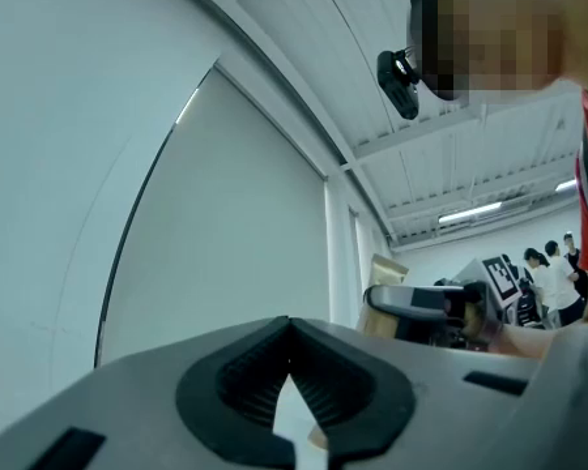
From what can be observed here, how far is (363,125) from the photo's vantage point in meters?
1.86

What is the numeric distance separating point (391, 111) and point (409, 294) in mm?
2163

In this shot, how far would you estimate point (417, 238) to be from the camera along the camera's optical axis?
4.21 m

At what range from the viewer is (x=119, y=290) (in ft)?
1.56

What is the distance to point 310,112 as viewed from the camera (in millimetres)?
1676

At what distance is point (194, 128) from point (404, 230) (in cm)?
447.7

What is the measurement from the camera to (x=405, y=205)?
3.27 metres

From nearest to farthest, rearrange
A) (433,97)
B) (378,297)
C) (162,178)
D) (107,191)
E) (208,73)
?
1. (378,297)
2. (107,191)
3. (162,178)
4. (208,73)
5. (433,97)

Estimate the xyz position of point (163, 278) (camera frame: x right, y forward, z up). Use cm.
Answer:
(-45.2, 60.7, -15.9)

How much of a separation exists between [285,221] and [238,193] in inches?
16.72

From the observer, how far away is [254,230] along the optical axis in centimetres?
105.8

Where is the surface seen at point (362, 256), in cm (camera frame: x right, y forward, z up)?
(94.8, 265.9, -30.4)

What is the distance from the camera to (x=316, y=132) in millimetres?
1760

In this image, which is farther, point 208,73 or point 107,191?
point 208,73

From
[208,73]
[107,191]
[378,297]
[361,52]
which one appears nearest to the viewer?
[378,297]

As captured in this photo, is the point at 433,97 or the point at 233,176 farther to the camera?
the point at 433,97

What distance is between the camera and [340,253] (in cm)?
179.0

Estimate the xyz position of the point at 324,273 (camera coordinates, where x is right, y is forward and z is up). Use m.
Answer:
(0.264, 1.680, -0.333)

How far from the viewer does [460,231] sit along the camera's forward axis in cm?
355.6

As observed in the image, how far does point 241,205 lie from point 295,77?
1106mm

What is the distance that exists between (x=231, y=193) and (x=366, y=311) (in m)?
0.92

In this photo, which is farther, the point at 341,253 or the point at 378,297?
the point at 341,253

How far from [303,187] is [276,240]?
69.8cm
